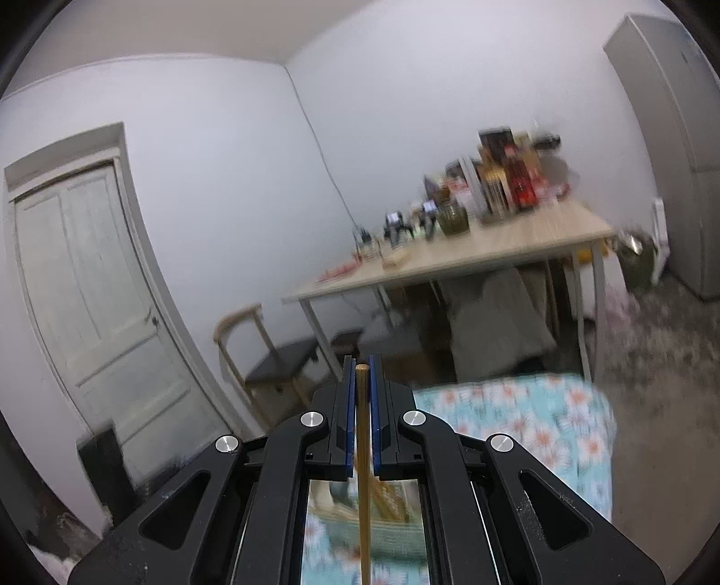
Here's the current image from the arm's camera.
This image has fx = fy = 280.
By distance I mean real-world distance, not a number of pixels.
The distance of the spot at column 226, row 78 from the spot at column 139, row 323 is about 1.885 metres.
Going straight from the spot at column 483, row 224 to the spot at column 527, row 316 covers 0.507 metres.
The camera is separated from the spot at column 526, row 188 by 0.907 metres.
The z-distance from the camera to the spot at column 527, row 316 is 1.155 metres.
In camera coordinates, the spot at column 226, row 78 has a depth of 1.510 metres.
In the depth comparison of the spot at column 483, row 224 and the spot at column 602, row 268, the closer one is the spot at column 602, row 268.
